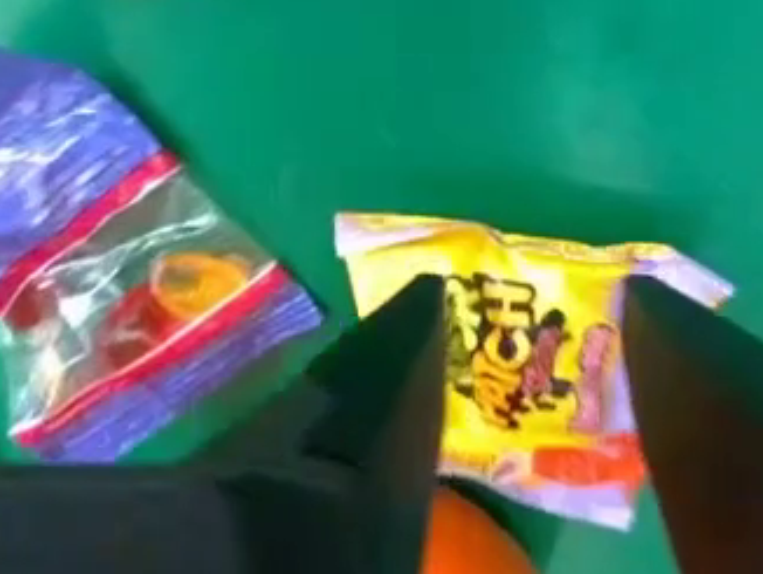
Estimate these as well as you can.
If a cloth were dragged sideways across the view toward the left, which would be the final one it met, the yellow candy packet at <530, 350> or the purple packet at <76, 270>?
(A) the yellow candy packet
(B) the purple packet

(B)

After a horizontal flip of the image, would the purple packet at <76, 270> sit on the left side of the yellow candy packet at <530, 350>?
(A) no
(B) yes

(A)

